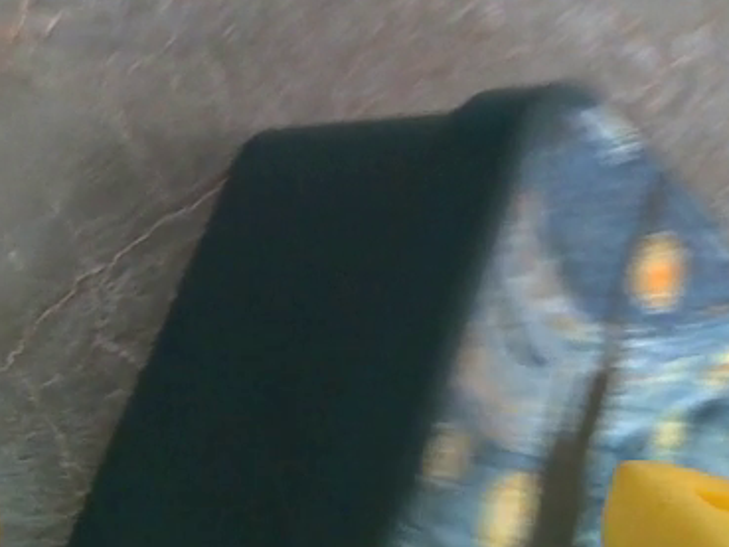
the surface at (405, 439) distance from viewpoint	0.096 m
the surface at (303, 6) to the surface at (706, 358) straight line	0.107 m
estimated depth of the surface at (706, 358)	0.142 m
